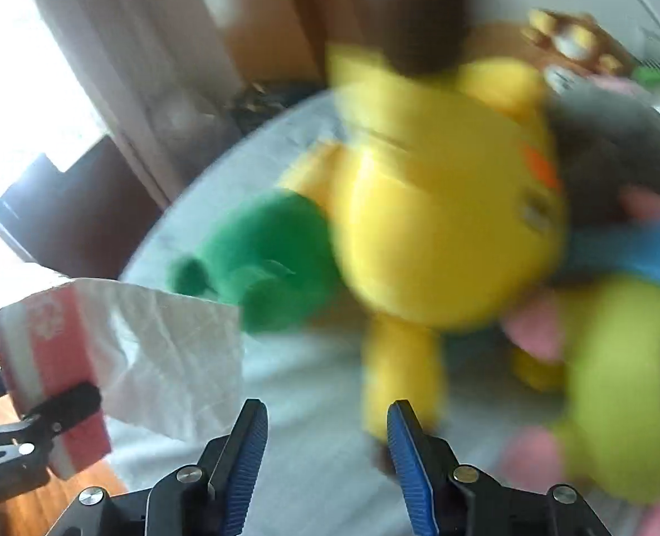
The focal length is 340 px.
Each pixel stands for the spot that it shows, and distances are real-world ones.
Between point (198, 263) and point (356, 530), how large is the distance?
223mm

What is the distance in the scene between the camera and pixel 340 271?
0.23 m

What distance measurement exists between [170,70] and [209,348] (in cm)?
153.9

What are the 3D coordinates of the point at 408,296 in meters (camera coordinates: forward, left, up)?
(0.155, -0.036, -0.013)

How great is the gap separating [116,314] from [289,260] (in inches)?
4.32

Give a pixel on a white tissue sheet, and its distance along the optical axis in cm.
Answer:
(178,345), 15.5 cm

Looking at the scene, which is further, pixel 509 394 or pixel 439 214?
pixel 509 394

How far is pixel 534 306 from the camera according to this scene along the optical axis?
154 mm

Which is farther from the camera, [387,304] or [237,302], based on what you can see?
[237,302]

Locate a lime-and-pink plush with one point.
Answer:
[635, 384]

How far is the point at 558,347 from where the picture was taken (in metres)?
0.14

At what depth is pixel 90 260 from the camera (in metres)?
1.26

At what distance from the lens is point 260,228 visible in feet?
0.75

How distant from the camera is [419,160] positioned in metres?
0.12

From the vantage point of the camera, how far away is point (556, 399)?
18.7cm

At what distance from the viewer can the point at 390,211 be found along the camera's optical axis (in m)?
0.14

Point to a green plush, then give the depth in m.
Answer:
[262,267], 0.210 m

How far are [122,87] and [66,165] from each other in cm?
42.1

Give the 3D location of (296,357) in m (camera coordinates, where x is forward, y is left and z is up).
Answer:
(0.269, 0.027, -0.071)

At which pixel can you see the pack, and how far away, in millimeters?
[55, 367], 131 millimeters

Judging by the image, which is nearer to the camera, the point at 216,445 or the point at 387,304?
the point at 216,445
